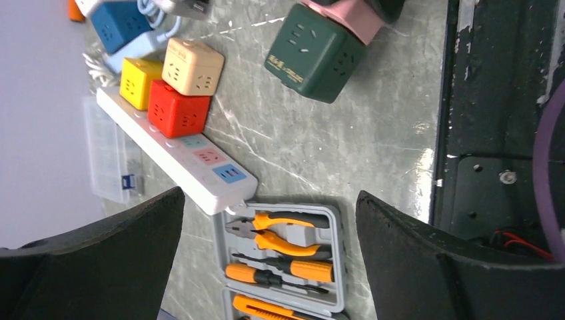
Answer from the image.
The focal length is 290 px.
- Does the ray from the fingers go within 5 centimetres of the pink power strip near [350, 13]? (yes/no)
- no
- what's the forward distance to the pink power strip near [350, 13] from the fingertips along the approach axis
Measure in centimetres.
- 12.7 centimetres
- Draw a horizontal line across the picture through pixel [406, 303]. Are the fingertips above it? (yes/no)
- yes
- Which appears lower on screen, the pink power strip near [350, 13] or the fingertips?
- the fingertips
